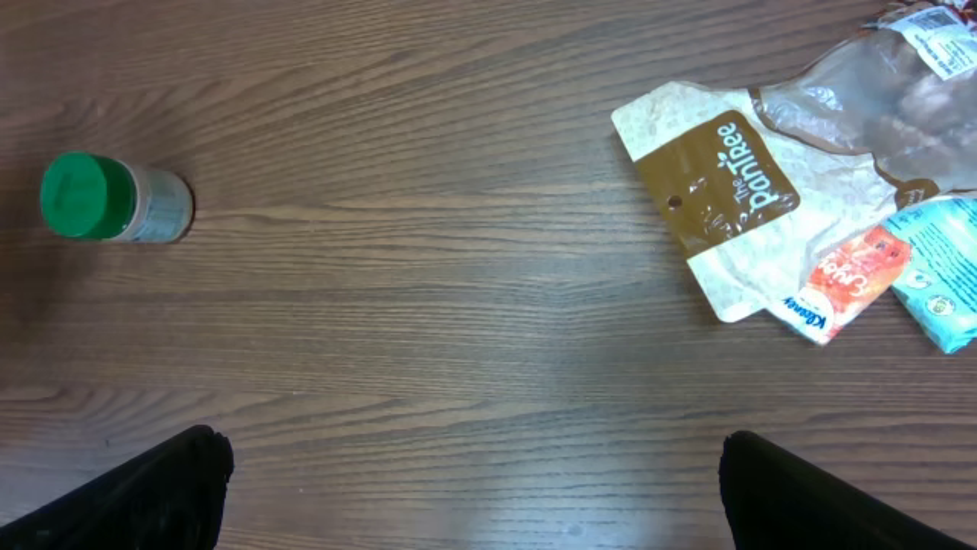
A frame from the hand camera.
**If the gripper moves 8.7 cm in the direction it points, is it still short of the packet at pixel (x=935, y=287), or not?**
Yep

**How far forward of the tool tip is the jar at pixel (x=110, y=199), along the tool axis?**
0.287 m

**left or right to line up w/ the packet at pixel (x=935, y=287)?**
Right

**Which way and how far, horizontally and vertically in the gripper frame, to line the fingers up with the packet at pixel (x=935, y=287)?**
0.266 m to the right / 0.057 m down

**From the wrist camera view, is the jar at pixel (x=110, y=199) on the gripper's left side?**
Yep

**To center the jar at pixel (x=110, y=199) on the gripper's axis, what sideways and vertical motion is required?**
0.284 m to the left / 0.032 m down

